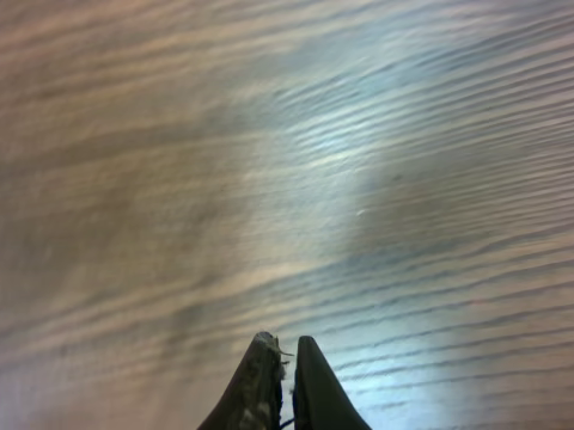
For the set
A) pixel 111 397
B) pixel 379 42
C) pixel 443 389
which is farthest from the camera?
pixel 111 397

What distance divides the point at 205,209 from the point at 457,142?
0.136m

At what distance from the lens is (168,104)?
213mm

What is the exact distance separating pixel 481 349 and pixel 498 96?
0.126m

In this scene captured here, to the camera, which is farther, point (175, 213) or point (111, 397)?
point (111, 397)

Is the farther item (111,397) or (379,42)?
(111,397)

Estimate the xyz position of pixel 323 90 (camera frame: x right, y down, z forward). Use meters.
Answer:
(0.018, -0.062, 0.193)

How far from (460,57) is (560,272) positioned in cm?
11.3

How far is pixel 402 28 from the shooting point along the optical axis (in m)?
0.180

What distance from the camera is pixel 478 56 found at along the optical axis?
17.4 centimetres

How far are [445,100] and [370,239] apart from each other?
76 mm

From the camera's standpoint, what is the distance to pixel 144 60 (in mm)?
211

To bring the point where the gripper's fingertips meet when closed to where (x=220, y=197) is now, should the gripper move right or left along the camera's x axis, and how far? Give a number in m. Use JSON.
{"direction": "left", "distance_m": 0.038}

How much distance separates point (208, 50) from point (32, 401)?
0.266 meters

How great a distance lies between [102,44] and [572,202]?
0.834 ft

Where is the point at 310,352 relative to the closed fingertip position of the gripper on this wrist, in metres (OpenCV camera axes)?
(0.003, -0.005, -0.013)

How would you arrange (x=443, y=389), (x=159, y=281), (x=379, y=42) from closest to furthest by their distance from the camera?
(x=379, y=42), (x=443, y=389), (x=159, y=281)

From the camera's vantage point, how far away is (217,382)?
23.6cm

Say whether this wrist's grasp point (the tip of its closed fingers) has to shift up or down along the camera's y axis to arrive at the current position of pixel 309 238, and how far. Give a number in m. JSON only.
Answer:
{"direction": "up", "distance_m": 0.022}

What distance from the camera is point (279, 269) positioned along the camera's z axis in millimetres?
214

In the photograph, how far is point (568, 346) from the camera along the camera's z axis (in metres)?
0.187

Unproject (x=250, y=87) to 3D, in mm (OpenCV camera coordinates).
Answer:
(-19, -66, 201)

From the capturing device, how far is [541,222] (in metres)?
0.180

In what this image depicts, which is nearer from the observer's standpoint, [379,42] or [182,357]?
[379,42]

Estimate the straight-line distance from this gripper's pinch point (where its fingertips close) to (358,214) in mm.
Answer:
115

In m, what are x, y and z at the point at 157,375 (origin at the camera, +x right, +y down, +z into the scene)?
(-0.082, 0.101, 0.245)

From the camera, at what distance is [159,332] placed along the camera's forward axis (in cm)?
23.9
